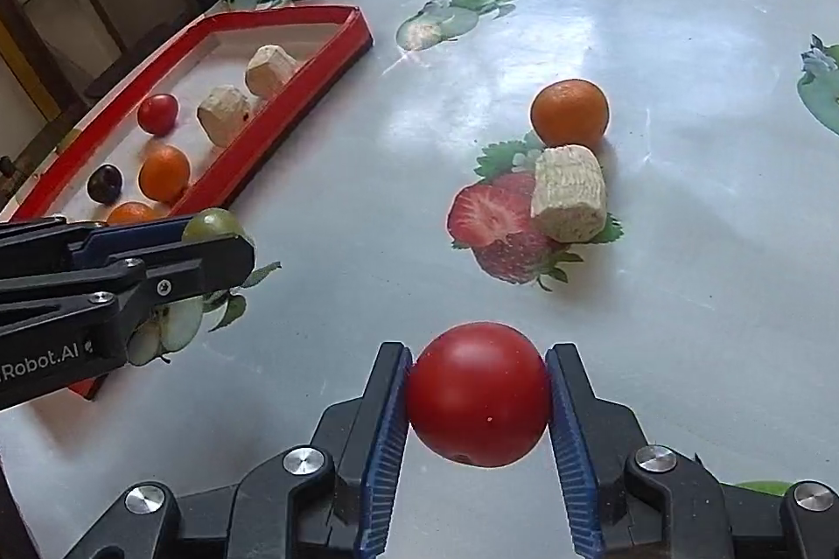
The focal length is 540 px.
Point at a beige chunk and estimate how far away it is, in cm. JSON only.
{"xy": [569, 196], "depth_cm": 19.5}
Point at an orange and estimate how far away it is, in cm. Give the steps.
Position in the image: (569, 108)
Opposite edges: (530, 111), (609, 114)
Size in the image = sqrt((609 - 530)^2 + (114 - 111)^2) = 79 px
Actual size ≈ 3.5 cm
Distance from the camera = focal length * actual size / size in the image = 540 * 3.5 / 79 = 23.9 cm
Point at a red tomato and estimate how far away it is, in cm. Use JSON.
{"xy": [477, 389], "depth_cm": 10.2}
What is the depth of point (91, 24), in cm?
160.3
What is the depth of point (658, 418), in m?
0.159
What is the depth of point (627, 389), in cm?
16.8
